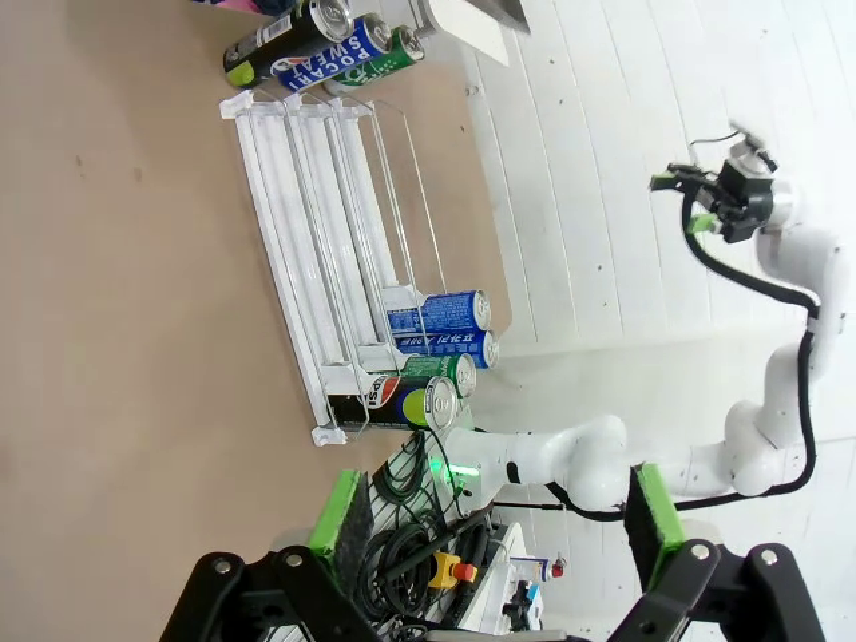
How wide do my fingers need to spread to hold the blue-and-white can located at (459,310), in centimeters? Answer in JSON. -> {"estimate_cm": 5}
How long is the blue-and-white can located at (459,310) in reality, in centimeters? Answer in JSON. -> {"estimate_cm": 13}
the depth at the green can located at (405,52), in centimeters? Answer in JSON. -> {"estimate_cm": 50}
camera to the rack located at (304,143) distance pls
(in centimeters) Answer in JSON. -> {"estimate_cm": 52}
